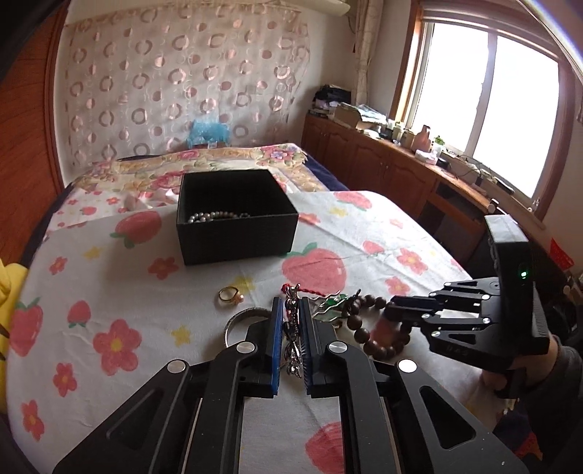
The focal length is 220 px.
Can you tell me which is farther away, the surface at (x=423, y=78) or the surface at (x=298, y=125)?
Answer:
The surface at (x=298, y=125).
Camera-to-surface at (x=183, y=310) range? Round it.
Answer:
18 cm.
Is the surface at (x=124, y=289) located more distant from the camera compared to the surface at (x=480, y=250)? Yes or no?
Answer:
No.
What's the z-distance of the surface at (x=183, y=142) from the camera? Round it.
Answer:
166 cm.
What distance is the surface at (x=220, y=357) from the camera at? Round it.
Answer:
7 cm.
